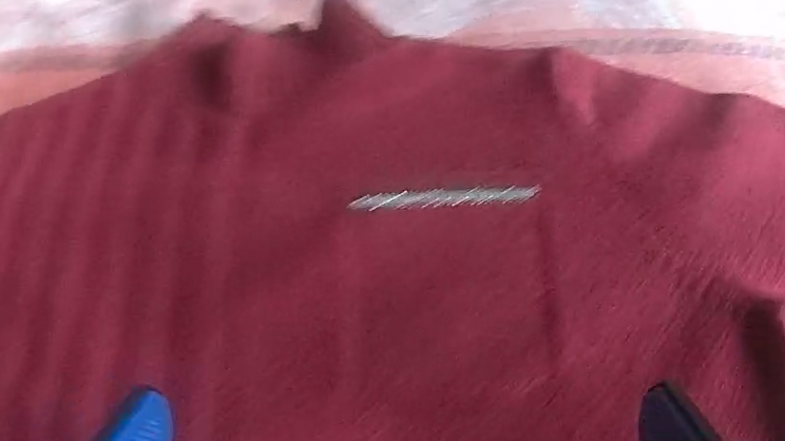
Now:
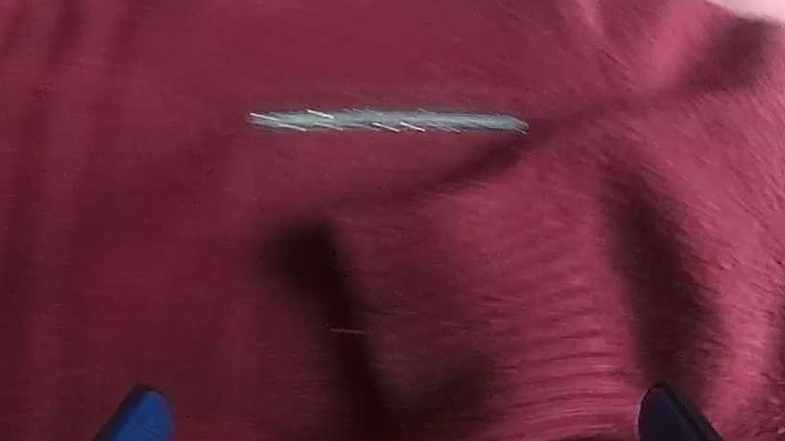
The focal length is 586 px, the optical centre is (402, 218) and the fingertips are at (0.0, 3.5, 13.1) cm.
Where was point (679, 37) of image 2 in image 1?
[657, 118]
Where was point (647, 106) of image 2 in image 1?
[629, 173]
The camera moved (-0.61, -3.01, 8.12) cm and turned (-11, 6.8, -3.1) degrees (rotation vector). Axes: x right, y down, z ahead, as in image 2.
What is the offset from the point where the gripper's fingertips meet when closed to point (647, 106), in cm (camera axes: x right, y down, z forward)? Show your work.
Same point in image 1: (629, 173)
Lens distortion: significant, but it mostly cancels in the depth
Without the rotation = (629, 173) rotated by (11, -6.8, 3.1) degrees = (563, 71)
Shift in x = 563 − 647 = -84 px
Pixels from centre = 563 − 402 = 161 px
Depth = (focal length × move right − pixels from centre × move ahead) ÷ shift = (586 × (-0.61) − 161 × 8.12) ÷ (-84) = (-357.46 − 1307.32) ÷ (-84) = -1664.78 ÷ (-84) = 19.8 cm
Right of the camera ≈ 9.0 cm
Down from the camera ≈ -4.1 cm
Offset = (right, down, depth) − fingertips = (9.0, -4.1, 19.8) − (0.0, 3.5, 13.1) = (9.0, -7.6, 6.7) cm
Is that point where the fingertips would close? no
